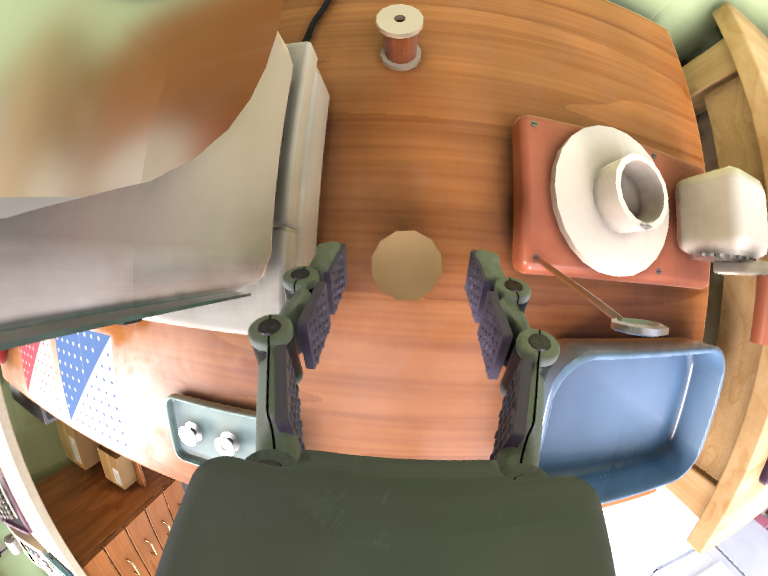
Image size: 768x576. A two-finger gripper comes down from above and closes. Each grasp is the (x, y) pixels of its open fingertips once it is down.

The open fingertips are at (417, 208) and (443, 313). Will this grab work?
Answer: Yes

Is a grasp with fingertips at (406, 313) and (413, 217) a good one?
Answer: Yes

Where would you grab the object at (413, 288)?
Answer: [[391, 218], [420, 313]]

